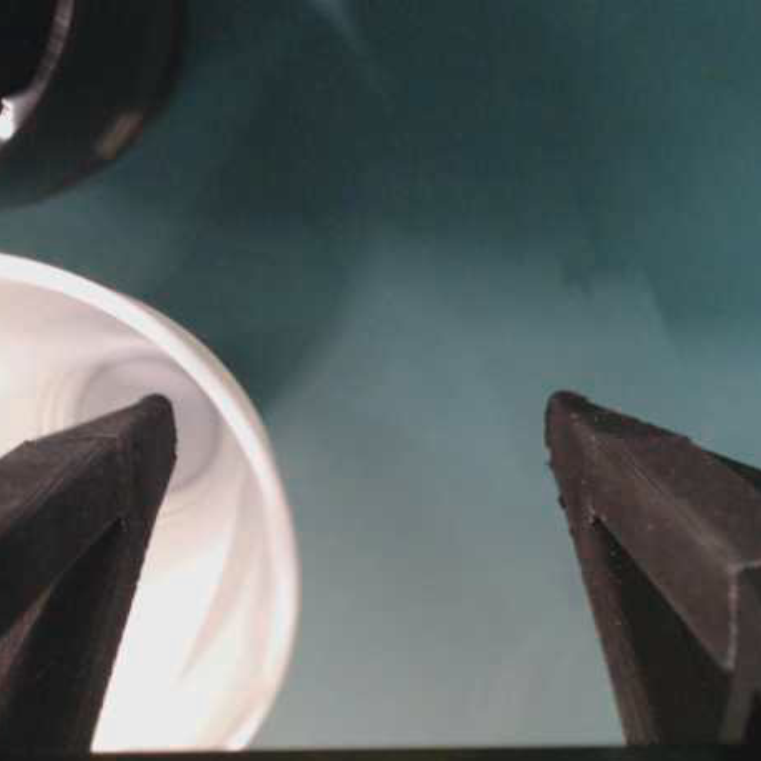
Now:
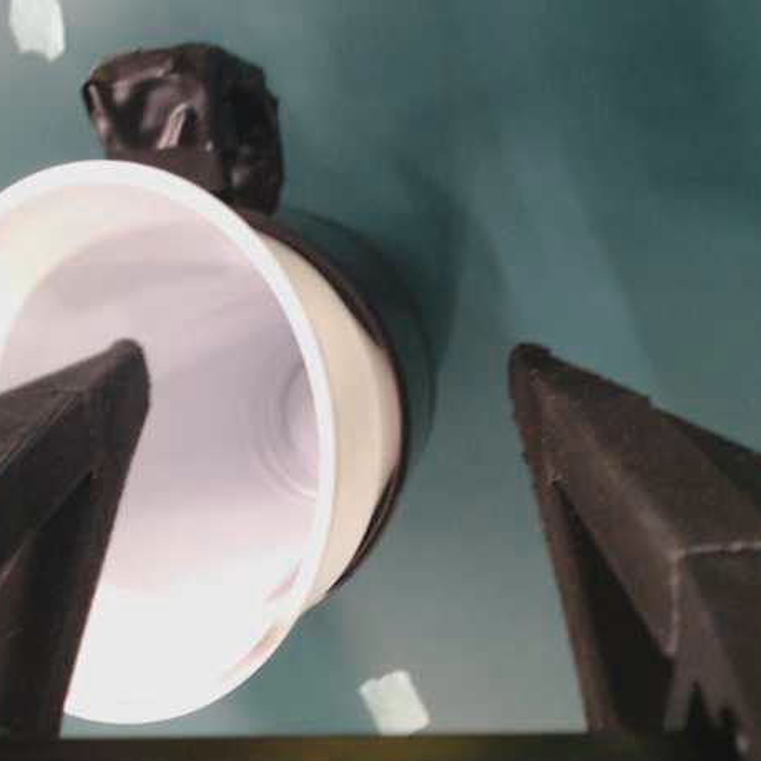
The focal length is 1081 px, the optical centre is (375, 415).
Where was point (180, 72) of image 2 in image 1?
out of view
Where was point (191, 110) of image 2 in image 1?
out of view
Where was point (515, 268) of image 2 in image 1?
out of view
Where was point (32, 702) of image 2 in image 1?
on the gripper
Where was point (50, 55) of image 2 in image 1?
out of view
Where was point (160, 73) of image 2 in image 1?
out of view
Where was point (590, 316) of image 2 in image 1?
out of view
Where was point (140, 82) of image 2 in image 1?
out of view
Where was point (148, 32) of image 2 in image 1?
out of view
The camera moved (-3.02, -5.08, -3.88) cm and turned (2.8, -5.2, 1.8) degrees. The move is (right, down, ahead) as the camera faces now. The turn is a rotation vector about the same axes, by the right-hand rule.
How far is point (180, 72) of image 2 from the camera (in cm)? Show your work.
In image 1: out of view, so can't triangulate
Depth by eye ≈ 16.7 cm
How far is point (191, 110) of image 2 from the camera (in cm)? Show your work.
In image 1: out of view, so can't triangulate
Depth by eye ≈ 16.8 cm
